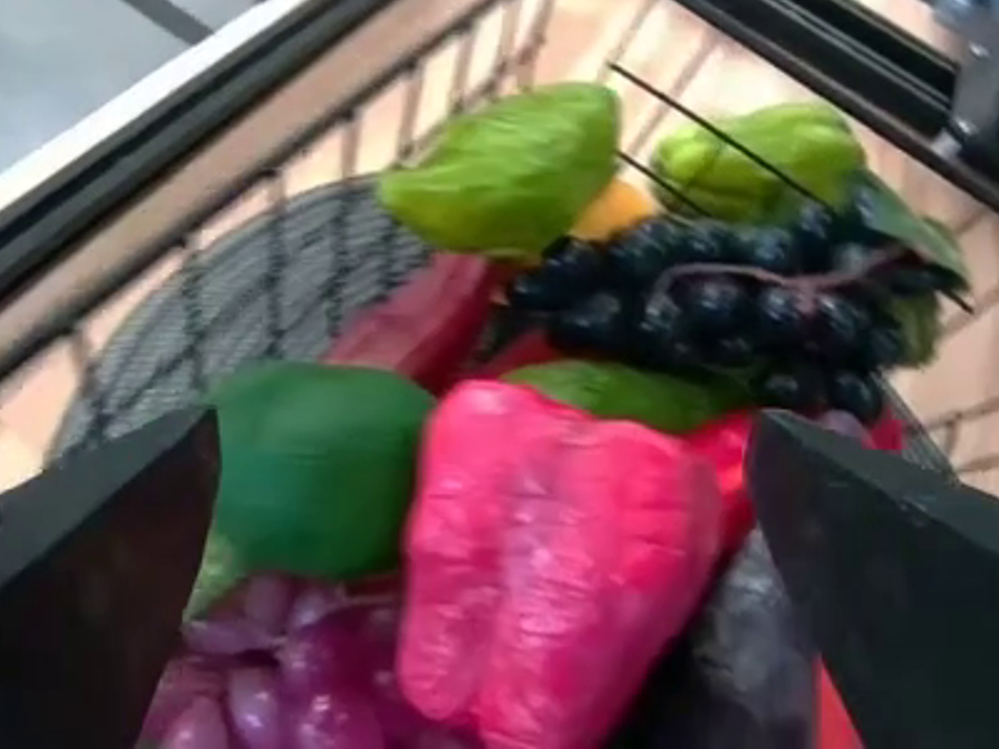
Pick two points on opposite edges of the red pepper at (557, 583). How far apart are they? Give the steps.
Physical span ≈ 5.4 cm
Opposite edges: (409, 535), (682, 624)
Span in the image = sqrt((682 - 409)^2 + (624 - 535)^2) = 287 px
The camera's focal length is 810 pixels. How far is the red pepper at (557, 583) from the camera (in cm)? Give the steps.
Distance = focal length * physical span / span in the image = 810 * 5.4 / 287 = 15.2 cm
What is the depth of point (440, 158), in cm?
24.5
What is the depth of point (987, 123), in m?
0.50
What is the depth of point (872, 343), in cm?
24.5
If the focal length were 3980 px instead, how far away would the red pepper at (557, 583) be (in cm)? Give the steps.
Distance = focal length * physical span / span in the image = 3980 * 5.4 / 287 = 74.9 cm
